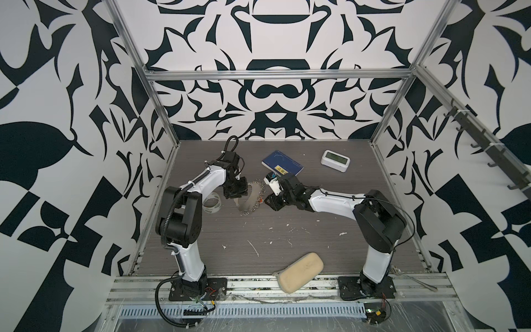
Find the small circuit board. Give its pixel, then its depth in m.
(375, 313), 0.719 m
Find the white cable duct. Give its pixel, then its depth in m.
(317, 309), 0.719 m
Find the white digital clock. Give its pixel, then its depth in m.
(340, 162), 1.072 m
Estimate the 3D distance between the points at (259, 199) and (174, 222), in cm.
51.4
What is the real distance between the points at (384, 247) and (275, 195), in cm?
42.1
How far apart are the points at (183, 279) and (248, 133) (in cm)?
80.7
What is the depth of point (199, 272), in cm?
64.3
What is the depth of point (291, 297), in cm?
74.3
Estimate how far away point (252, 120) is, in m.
1.16
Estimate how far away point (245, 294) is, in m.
0.74
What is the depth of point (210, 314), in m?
0.71
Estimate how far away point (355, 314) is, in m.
0.71
